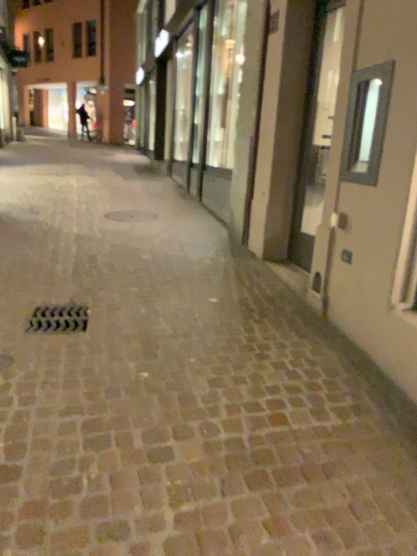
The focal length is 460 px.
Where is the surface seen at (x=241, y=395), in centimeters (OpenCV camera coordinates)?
(16, 60, 220)

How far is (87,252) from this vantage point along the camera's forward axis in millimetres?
4297

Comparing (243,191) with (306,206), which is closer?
(306,206)

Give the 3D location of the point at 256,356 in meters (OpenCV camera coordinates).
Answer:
(0.27, 0.47, 2.56)

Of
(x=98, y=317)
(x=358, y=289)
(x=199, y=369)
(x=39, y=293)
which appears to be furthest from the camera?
(x=39, y=293)

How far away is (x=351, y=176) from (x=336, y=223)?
0.34 metres

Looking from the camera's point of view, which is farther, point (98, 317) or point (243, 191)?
point (243, 191)

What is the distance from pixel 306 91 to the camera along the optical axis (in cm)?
416

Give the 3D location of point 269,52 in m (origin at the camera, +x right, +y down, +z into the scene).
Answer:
(0.56, -1.99, 4.13)

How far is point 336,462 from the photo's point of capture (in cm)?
180

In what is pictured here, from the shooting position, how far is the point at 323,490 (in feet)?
5.46

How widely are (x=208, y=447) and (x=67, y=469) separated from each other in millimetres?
552

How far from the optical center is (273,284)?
370 cm

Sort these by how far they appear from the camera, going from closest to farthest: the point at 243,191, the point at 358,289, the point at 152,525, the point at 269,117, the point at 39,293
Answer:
1. the point at 152,525
2. the point at 358,289
3. the point at 39,293
4. the point at 269,117
5. the point at 243,191

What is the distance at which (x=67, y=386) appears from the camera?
7.25ft

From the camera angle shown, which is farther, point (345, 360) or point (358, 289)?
point (358, 289)

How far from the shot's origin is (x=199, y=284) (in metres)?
3.61

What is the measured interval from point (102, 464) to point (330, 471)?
2.88 ft

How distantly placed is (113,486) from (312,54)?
12.7 feet

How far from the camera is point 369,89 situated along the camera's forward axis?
2.68 m

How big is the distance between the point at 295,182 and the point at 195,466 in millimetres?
3215

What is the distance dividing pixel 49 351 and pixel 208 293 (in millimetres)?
1304

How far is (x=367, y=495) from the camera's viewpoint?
1.66 m
